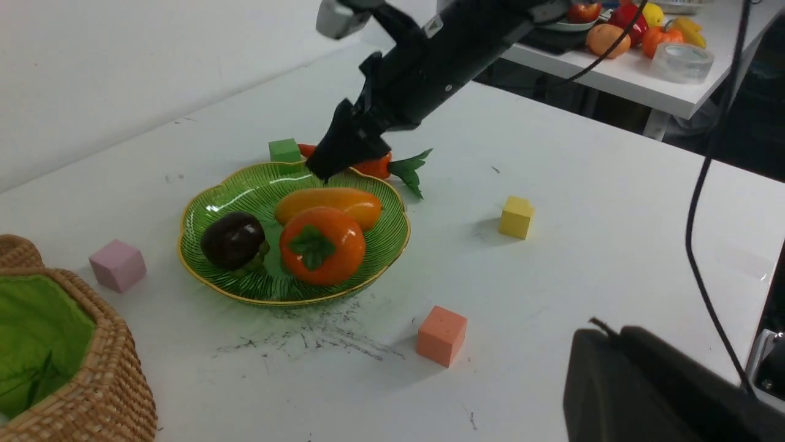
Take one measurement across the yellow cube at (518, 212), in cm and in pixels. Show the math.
Actual span ≈ 4.8 cm
Endpoints: (512, 235), (522, 198)
Apparent span = √((522 − 512)² + (235 − 198)²) = 38 px
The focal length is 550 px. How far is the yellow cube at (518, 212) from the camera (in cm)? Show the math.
Depth = focal length × actual span / apparent span = 550 × 4.8 / 38 = 69.5 cm
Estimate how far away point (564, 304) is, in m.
0.597
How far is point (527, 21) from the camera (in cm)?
39.9
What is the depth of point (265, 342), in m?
0.535
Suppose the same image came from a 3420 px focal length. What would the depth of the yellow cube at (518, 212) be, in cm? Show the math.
Depth = focal length × actual span / apparent span = 3420 × 4.8 / 38 = 432.0 cm
